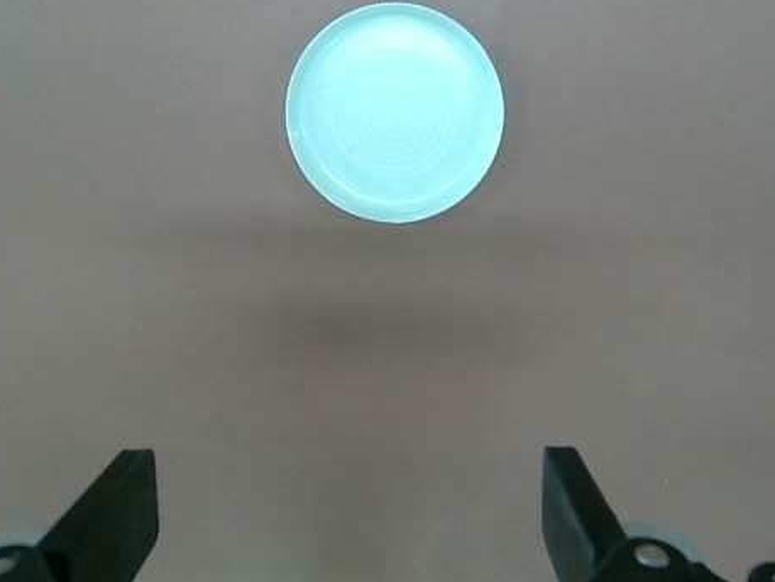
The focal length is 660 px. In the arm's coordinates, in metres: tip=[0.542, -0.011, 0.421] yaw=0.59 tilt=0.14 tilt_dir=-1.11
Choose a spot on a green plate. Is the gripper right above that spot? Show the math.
Green plate: pixel (395, 115)
Spot straight below the gripper: (387, 178)
Error right in the picture ≈ 0.007 m
Error up in the picture ≈ 0.054 m
Picture right, in the arm's axes = (cos(yaw), sin(yaw)) = (cos(0.59), sin(0.59)) = (0.831, 0.556)
Picture up, in the arm's axes = (-sin(yaw), cos(yaw)) = (-0.556, 0.831)
Move = error right · picture right + error up · picture up = 0.007 · (0.831, 0.556) + 0.054 · (-0.556, 0.831) = (-0.024, 0.049) m
Goal = tip + move = (0.542, -0.011) + (-0.024, 0.049) = (0.518, 0.038) m
Length of the move = √((-0.024)² + 0.049²) = 0.055 m
Lined up (within 0.02 m)? 0.055 ≥ 0.02, so no
